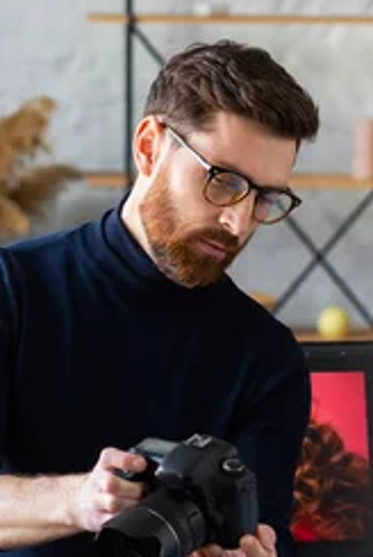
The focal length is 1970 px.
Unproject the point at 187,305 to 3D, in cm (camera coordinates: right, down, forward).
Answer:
(0, 3, 240)

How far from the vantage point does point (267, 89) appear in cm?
229

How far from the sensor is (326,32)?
5737mm

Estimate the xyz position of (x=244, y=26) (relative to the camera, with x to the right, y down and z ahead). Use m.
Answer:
(0.17, -0.73, 5.76)

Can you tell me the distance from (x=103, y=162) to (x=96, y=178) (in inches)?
11.6

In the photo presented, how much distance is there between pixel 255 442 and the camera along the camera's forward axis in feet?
7.93

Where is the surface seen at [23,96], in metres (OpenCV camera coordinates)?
(-0.47, -0.52, 5.76)

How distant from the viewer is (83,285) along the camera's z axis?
2.35m

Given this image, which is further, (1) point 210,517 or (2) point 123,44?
(2) point 123,44

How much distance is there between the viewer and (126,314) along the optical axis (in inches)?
92.6

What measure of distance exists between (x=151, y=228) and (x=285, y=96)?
0.22 m

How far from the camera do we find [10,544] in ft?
6.95

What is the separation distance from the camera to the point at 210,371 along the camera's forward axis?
7.81 ft

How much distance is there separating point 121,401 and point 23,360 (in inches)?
4.9

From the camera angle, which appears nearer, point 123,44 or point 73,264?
point 73,264

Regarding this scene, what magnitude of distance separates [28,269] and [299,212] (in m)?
3.51

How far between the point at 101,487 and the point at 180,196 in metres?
0.47

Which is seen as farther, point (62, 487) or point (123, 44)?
point (123, 44)

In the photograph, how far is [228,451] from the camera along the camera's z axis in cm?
206

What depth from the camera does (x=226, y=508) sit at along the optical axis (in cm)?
205

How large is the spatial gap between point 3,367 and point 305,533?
85 cm
